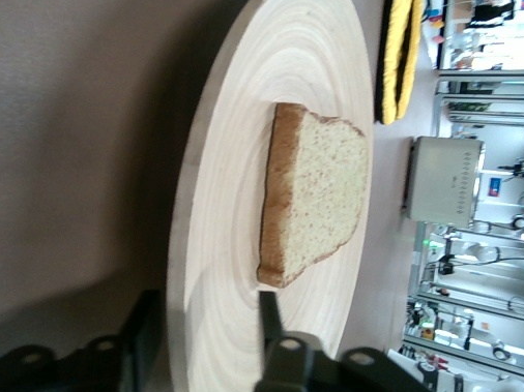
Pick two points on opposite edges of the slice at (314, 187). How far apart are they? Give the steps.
Real size ≈ 10.6 cm
Opposite edges: (303, 270), (325, 117)
Apparent size = √((325 − 303)² + (270 − 117)²) = 155 px
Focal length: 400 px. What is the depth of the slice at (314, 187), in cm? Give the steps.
Depth = focal length × real size / apparent size = 400 × 10.6 / 155 = 27.4 cm
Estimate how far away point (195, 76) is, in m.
0.204
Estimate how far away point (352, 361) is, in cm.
10.9
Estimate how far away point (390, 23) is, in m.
0.585
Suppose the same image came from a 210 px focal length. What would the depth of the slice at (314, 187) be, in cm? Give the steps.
Depth = focal length × real size / apparent size = 210 × 10.6 / 155 = 14.4 cm
